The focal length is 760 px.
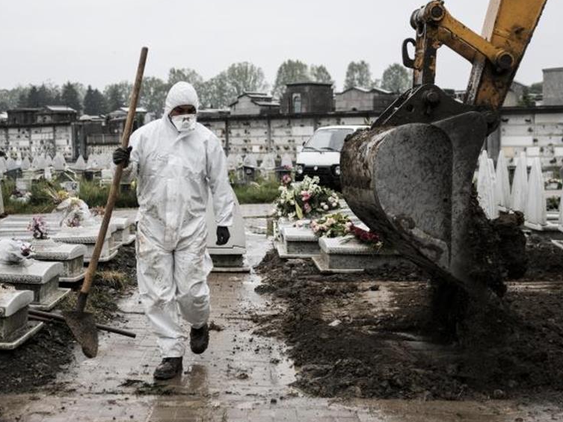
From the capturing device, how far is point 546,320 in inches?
254

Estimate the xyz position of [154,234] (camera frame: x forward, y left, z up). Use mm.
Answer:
(5565, 924, -168)

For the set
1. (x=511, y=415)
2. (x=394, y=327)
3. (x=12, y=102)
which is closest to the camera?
(x=511, y=415)

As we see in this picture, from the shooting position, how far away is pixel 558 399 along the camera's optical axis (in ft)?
15.9

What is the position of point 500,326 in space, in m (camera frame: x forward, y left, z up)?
(5.48, -1.57, -0.83)

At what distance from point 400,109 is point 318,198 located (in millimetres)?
7725

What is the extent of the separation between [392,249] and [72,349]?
14.6 feet

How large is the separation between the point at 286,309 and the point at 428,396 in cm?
288

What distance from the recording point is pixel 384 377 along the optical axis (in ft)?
16.5

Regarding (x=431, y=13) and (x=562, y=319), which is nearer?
(x=431, y=13)

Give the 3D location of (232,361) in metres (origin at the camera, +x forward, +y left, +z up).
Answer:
(5.78, 0.37, -1.14)

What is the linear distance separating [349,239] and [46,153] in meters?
30.1

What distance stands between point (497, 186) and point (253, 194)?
32.0 feet

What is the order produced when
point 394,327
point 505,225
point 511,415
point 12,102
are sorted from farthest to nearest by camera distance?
point 12,102
point 394,327
point 505,225
point 511,415

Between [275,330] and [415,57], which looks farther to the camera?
[275,330]

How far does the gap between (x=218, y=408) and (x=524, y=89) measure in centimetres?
4222

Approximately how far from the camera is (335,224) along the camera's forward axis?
10.3m

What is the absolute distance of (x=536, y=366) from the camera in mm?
5201

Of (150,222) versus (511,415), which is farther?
(150,222)

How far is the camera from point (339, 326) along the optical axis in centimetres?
643

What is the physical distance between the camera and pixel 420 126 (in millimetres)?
5085

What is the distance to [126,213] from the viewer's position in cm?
1830

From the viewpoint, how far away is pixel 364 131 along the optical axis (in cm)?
559
